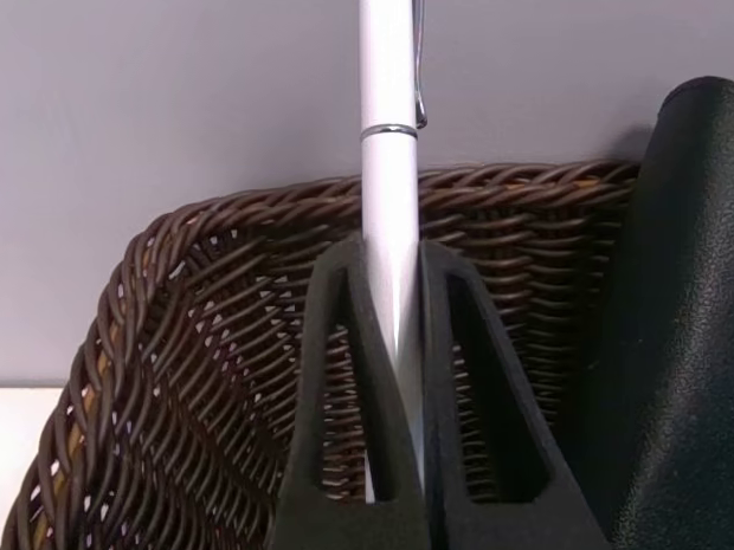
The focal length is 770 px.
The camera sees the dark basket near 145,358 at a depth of 0.204 metres.
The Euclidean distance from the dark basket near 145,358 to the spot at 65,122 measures 0.080 metres.
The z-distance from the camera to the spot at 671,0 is 0.188 metres.
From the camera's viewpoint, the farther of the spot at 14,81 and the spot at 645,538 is the spot at 14,81.
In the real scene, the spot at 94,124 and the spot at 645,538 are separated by 0.187 metres, point to point.
